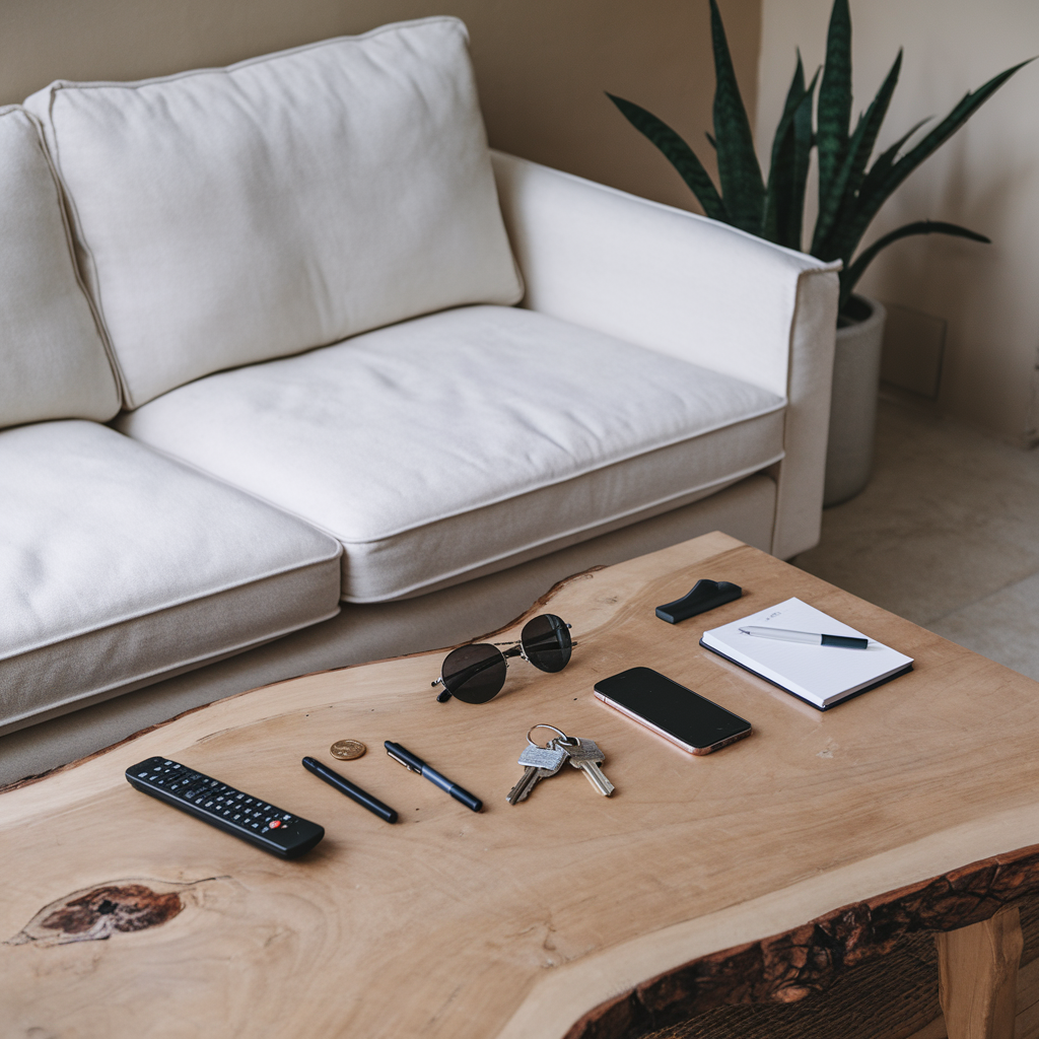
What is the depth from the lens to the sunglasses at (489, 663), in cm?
108.8
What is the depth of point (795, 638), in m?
1.140
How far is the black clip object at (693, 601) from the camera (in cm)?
123.3
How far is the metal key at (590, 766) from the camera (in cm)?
98.6
